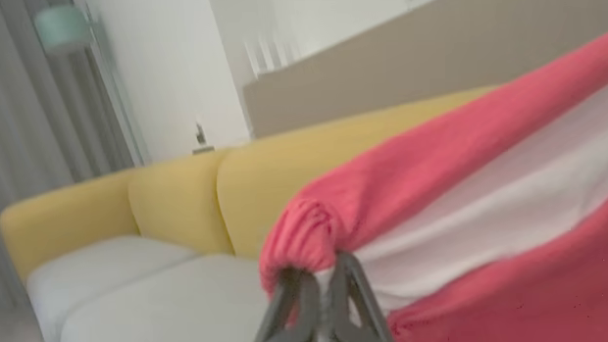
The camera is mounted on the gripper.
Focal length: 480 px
What is the distance between the camera and pixel (x=468, y=44) in feet?
Answer:
3.5 feet
Find the depth of pixel (x=256, y=133). Use feet.
Answer:
6.4 feet
does the camera sit more than 2 feet from pixel (x=355, y=94)
True or false?
Answer:
True
